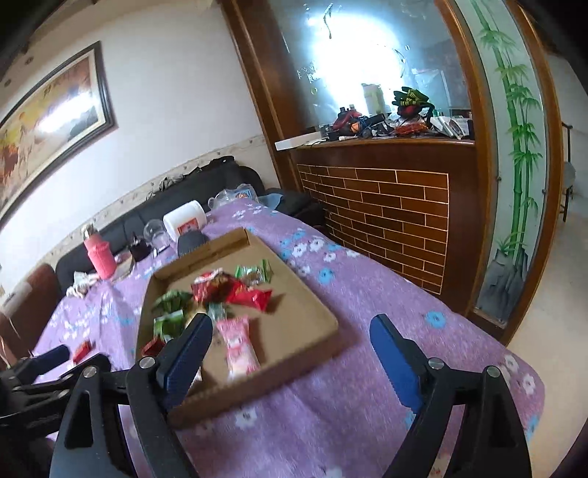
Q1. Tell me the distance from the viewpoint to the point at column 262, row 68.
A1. 111.7 cm

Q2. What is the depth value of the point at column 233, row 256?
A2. 41.5 cm

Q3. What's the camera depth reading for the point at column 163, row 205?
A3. 140.9 cm

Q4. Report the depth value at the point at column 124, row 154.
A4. 128.1 cm

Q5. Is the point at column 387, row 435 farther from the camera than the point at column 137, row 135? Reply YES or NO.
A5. NO

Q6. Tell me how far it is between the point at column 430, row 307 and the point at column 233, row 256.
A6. 33.7 cm

